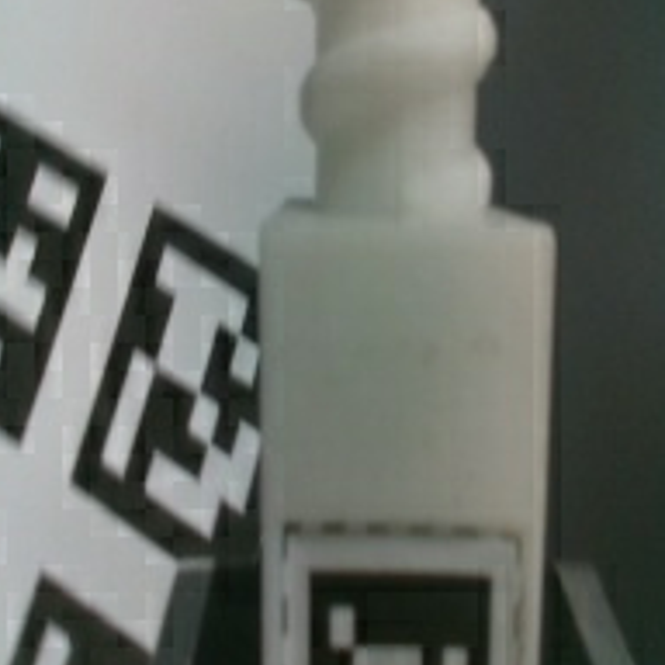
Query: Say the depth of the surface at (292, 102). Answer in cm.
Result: 15.4 centimetres.
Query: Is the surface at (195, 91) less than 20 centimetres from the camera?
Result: Yes.
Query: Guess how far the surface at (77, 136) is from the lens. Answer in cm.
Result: 15.2 centimetres.
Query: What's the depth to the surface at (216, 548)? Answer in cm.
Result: 13.5 centimetres.
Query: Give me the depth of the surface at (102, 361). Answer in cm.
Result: 14.3 centimetres.
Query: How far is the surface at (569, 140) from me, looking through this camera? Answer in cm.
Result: 15.4 centimetres.
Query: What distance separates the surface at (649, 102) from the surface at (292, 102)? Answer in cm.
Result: 10.3 centimetres.
